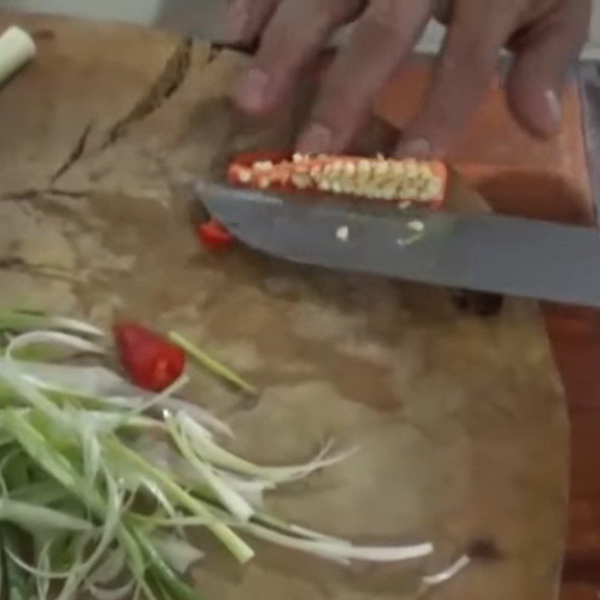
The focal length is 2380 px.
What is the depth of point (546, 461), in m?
0.756
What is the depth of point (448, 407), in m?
0.767
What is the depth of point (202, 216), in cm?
80.8
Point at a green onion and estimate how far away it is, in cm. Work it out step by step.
Position in the image: (213, 364)
Endpoints: (169, 334), (256, 394)
Apparent size = √((256 − 169)² + (394 − 334)²) = 106 px
True size ≈ 3.4 cm
Distance = focal length × true size / apparent size = 2380 × 3.4 / 106 = 76.3 cm
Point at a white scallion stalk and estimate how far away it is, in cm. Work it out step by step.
Position in the image: (342, 547)
Endpoints: (240, 526), (430, 553)
Apparent size = √((430 − 240)² + (553 − 526)²) = 192 px
True size ≈ 5.9 cm
Distance = focal length × true size / apparent size = 2380 × 5.9 / 192 = 73.1 cm
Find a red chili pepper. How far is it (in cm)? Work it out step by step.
Position in the image: (148, 357)
Endpoints: (114, 326), (175, 380)
Apparent size = √((175 − 114)² + (380 − 326)²) = 81 px
True size ≈ 2.6 cm
Distance = focal length × true size / apparent size = 2380 × 2.6 / 81 = 76.4 cm
